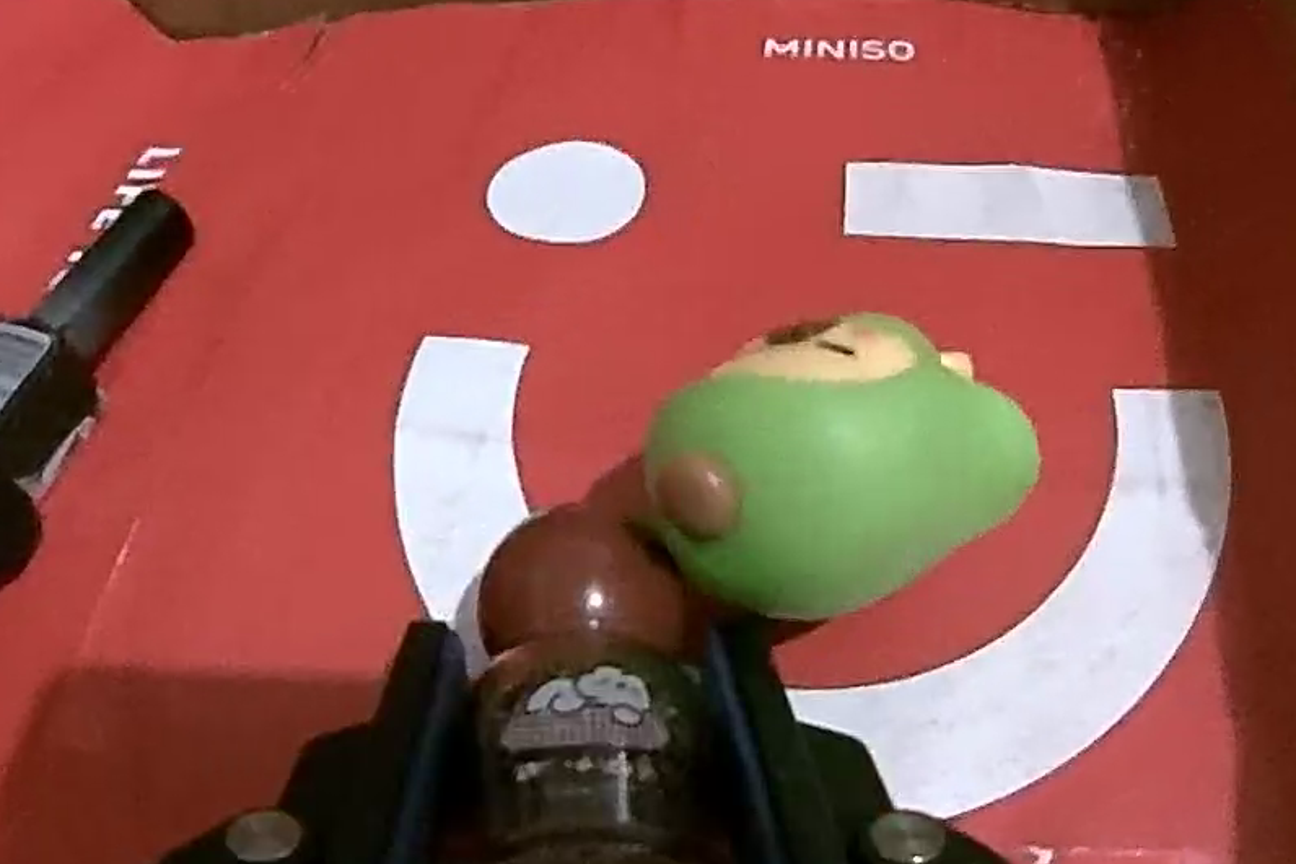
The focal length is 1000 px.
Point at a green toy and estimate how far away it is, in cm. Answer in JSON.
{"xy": [842, 454], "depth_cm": 10.4}
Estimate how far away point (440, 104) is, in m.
0.23
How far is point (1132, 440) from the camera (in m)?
0.14
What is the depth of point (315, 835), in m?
0.08
